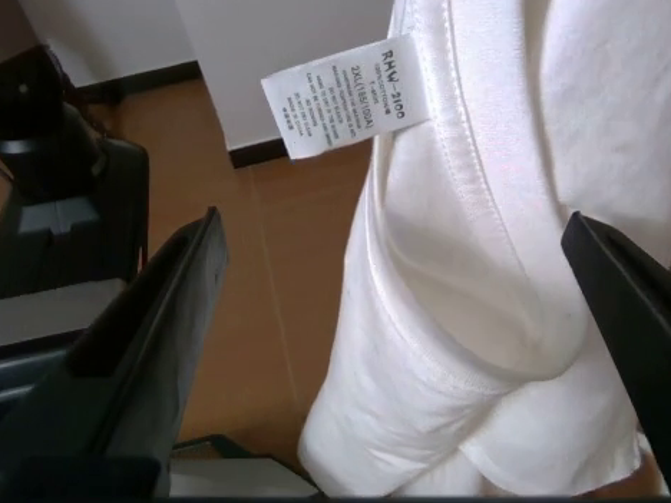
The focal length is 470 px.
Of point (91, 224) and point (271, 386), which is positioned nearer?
point (91, 224)

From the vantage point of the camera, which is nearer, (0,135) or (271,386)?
(0,135)

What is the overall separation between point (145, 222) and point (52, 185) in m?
0.09

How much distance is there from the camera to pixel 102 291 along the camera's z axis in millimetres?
404

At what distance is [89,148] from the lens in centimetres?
46.1

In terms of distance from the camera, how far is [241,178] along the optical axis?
1.68m

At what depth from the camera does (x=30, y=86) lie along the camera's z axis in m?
0.39

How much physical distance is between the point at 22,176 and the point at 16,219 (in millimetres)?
44

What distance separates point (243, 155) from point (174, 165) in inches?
11.27

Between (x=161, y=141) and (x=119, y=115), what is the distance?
0.29m

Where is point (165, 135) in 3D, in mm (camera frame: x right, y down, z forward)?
(-662, -456, 1853)

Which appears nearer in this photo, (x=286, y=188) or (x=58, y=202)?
(x=58, y=202)

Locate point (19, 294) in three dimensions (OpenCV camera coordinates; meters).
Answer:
(-0.268, 0.037, 0.407)

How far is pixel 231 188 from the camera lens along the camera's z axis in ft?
5.41

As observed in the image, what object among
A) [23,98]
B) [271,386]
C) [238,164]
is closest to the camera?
[23,98]

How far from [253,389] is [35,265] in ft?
2.85

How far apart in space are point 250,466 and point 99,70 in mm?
1646

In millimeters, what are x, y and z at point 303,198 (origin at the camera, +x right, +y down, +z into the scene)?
(-106, -182, 1595)

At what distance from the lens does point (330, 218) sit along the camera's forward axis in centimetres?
153.4

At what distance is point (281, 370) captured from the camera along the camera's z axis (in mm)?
1243

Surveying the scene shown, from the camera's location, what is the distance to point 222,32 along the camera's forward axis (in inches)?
53.24

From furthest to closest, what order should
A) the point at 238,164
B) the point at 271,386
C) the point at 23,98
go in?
the point at 238,164 → the point at 271,386 → the point at 23,98

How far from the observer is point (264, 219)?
155.1 cm
